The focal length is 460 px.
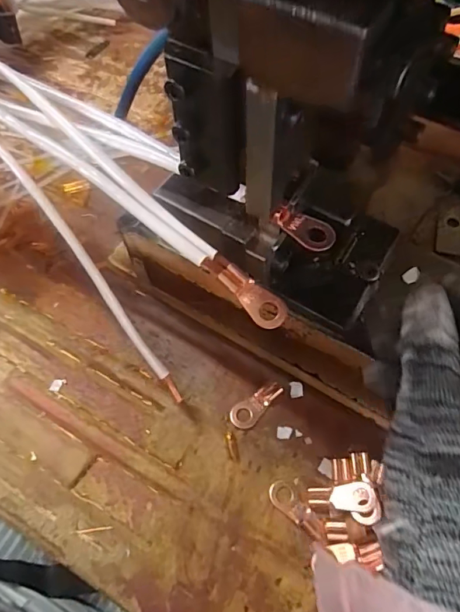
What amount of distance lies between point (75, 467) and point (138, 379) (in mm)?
72

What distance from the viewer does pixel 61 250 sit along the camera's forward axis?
395mm

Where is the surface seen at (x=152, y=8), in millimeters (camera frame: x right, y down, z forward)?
(-36, -138, 215)

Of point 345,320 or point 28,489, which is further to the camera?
point 28,489

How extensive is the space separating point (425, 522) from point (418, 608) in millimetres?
25

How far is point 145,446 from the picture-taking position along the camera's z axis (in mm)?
315

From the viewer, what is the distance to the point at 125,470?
307 millimetres

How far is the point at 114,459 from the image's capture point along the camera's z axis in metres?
0.31

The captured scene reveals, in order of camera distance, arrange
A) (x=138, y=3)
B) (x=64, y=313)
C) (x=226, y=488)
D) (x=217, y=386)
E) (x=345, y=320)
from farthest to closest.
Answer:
(x=64, y=313)
(x=217, y=386)
(x=226, y=488)
(x=345, y=320)
(x=138, y=3)

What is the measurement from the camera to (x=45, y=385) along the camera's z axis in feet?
1.10

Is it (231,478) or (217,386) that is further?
(217,386)

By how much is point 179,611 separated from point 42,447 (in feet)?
0.44

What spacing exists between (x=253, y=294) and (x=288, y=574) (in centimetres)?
16.9

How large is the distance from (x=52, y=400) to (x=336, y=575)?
23.1 cm

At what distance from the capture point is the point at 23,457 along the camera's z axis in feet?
1.02

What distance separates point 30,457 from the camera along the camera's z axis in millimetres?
311

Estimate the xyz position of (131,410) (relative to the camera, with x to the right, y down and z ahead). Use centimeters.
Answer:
(-7.0, 7.4, 32.8)

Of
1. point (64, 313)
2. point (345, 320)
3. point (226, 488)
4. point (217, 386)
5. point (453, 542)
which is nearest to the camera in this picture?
point (453, 542)

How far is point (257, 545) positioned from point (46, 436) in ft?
0.52

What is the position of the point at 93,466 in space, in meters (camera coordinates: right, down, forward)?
(-0.091, 0.107, 0.309)

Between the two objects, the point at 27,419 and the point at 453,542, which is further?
the point at 27,419

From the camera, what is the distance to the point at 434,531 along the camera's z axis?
0.495 feet

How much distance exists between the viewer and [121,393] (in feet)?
1.09
